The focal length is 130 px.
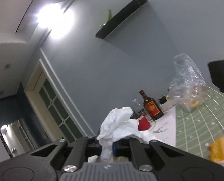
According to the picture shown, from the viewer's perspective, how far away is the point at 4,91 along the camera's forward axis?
1.76 m

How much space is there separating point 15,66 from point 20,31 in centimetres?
56.4

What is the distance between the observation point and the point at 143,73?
1.06 metres

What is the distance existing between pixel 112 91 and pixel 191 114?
2.560ft

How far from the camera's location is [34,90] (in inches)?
77.65

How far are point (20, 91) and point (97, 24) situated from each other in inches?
76.28

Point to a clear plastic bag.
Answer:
(187, 87)

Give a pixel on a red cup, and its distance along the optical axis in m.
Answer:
[144,124], 0.830 m

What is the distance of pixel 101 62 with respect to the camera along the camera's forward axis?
120.6 centimetres

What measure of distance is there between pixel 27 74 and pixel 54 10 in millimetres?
1149

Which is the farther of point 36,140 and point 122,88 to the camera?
point 36,140

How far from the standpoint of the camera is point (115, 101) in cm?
120.9

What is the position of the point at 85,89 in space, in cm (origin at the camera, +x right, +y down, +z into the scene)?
(-27.9, -1.9, 133.4)

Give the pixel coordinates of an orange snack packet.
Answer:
(222, 150)

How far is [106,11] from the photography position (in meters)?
1.09

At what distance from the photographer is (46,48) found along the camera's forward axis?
1506 mm

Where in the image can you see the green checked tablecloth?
[205,122]

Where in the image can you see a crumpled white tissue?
[119, 128]

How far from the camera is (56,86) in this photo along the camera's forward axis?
4.953ft

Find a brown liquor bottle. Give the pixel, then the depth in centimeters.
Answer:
(151, 105), 89.5 centimeters

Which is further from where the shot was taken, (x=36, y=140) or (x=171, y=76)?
(x=36, y=140)

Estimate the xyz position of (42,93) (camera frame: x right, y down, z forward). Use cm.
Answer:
(-113.4, 3.0, 188.5)

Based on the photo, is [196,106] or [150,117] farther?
[150,117]
